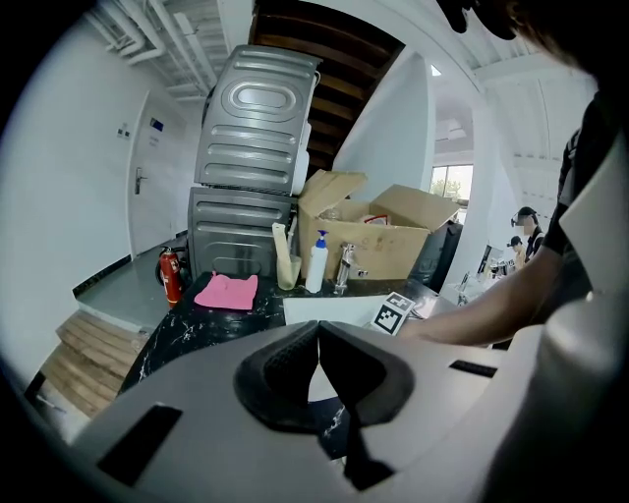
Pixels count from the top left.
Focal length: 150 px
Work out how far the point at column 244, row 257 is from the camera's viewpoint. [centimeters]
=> 71.8 centimeters
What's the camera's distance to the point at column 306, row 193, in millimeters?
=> 800 millimeters
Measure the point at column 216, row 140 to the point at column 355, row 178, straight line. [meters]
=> 0.626 meters
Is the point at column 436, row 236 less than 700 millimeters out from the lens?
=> No
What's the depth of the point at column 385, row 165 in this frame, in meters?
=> 1.120 meters
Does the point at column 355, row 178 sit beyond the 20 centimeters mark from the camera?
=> Yes
